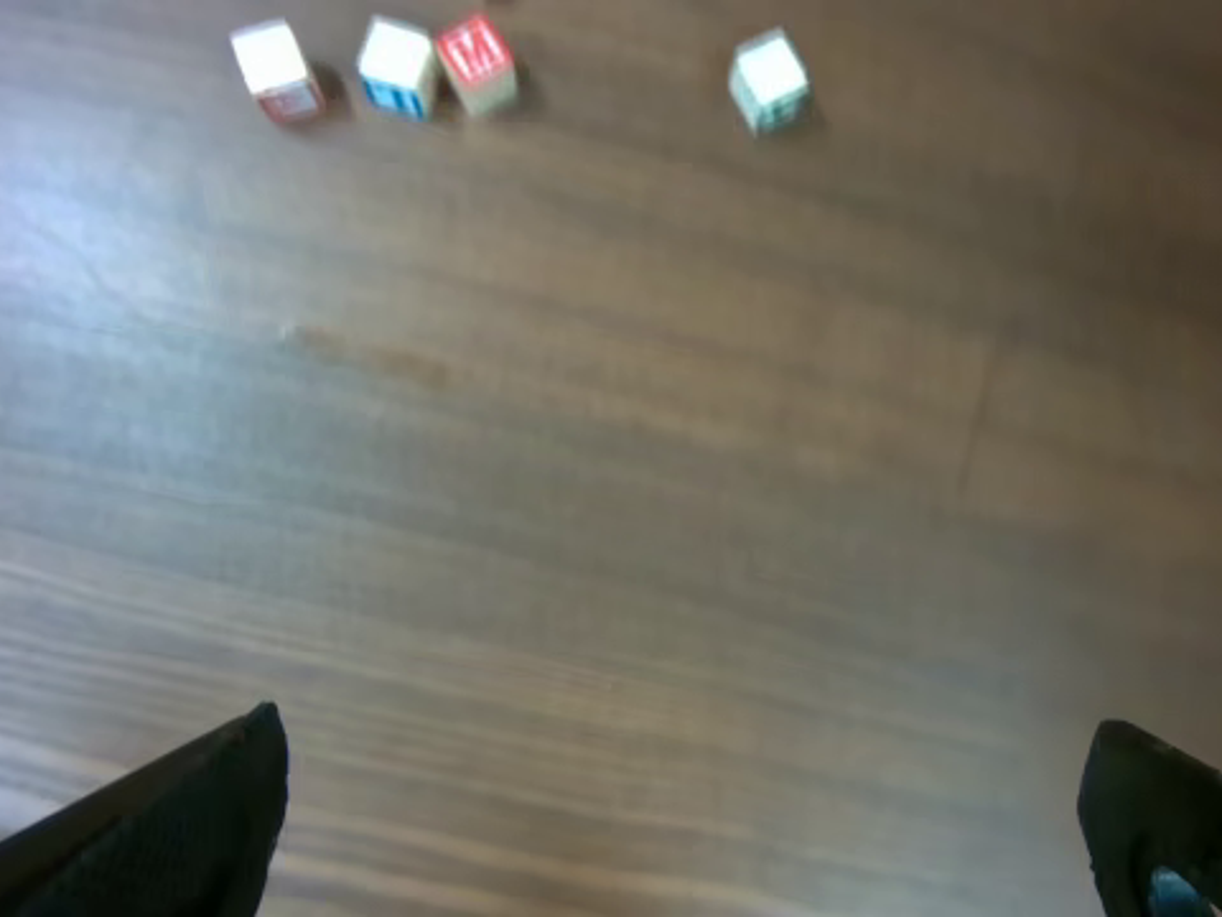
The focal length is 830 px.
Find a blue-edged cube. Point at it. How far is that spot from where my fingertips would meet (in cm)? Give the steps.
Where the fingertips would meet: at (683, 759), depth ≈ 9.5 cm
Blue-edged cube: at (400, 72), depth ≈ 42.3 cm
Forward = object depth - fingertip depth = 42.3 - 9.5 = 32.8 cm
Right of the fingertips ≈ -14.6 cm
Down from the fingertips ≈ -23.2 cm
Total distance = √(forward² + right² + down²) = √(32.8² + (-14.6)² + (-23.2)²) = 42.7 cm
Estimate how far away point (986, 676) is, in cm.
45.2
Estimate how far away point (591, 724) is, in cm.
42.3
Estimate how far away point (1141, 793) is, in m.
0.083
